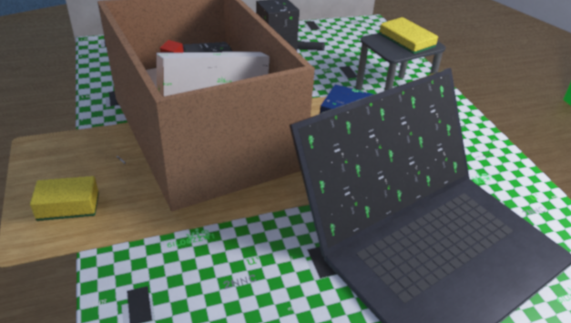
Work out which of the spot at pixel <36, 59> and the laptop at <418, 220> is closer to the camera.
The laptop at <418, 220>
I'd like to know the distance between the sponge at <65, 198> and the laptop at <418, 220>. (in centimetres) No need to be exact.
58 centimeters
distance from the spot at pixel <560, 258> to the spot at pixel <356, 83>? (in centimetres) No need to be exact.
60 centimeters
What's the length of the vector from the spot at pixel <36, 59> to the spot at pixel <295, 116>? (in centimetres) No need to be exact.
215 centimeters
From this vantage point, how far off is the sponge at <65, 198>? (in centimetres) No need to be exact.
84 centimeters
